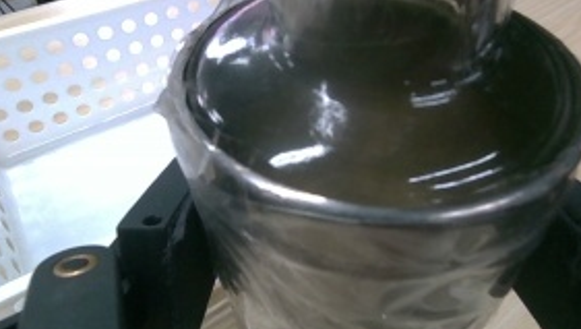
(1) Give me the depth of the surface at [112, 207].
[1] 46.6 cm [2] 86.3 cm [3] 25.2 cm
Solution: [3] 25.2 cm
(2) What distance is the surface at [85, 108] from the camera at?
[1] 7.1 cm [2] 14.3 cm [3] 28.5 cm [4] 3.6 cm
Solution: [3] 28.5 cm
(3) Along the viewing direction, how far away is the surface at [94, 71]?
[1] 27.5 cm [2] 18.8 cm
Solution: [1] 27.5 cm
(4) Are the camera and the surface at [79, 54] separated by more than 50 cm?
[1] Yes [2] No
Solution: [2] No
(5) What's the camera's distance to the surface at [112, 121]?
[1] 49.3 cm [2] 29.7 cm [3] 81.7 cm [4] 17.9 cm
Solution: [2] 29.7 cm
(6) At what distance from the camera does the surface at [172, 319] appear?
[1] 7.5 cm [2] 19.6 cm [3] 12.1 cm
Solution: [1] 7.5 cm
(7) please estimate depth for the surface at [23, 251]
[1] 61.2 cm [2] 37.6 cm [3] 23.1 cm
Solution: [3] 23.1 cm
